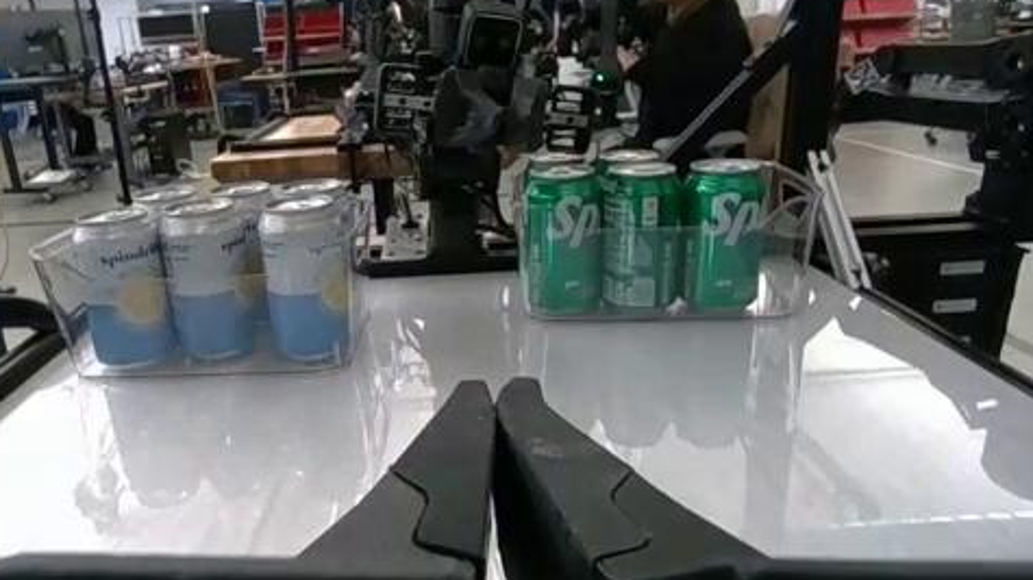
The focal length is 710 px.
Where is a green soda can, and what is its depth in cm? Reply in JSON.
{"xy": [640, 216], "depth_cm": 58.0}
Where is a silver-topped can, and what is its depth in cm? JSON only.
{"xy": [118, 263], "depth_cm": 54.3}
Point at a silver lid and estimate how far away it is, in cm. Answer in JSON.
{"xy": [114, 216], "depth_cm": 55.6}
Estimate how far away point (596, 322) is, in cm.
60.1
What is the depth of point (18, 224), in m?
4.458
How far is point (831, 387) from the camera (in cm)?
47.0
